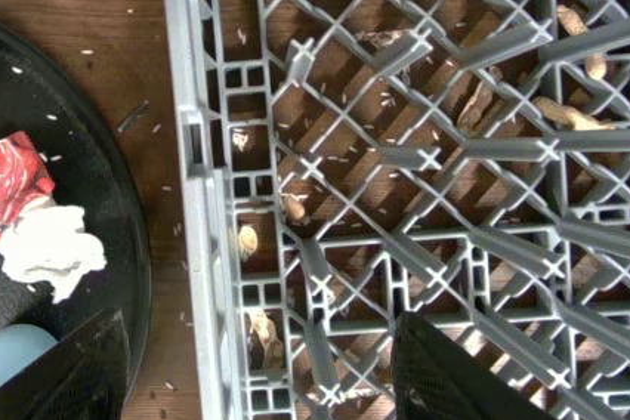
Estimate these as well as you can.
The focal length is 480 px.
**Where does the rack lattice at column 448, row 116 sit laterally compared with the fingertips?
A) right: 12.3 cm
B) left: 12.3 cm**
A) right: 12.3 cm

**Would the hand remain short of the rack lattice at column 448, row 116 following a 30 cm forward move along its axis?
A) Yes
B) No**
B) No

